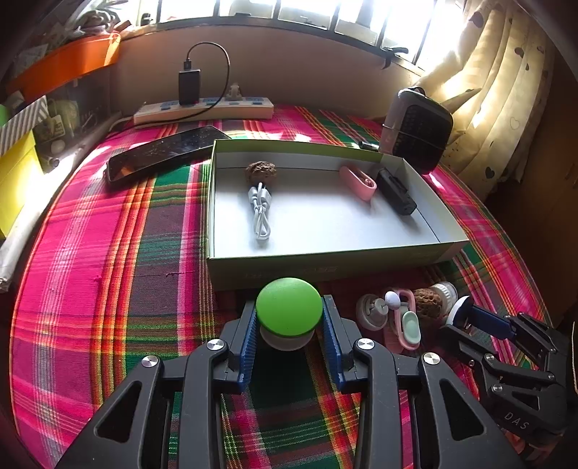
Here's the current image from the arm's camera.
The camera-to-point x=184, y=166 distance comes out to 9 inches.
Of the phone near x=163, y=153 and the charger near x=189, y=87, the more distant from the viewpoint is the charger.
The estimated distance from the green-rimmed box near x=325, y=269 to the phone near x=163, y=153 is 9 inches.
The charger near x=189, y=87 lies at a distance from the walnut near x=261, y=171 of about 11 inches.
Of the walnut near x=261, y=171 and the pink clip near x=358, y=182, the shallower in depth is the walnut.
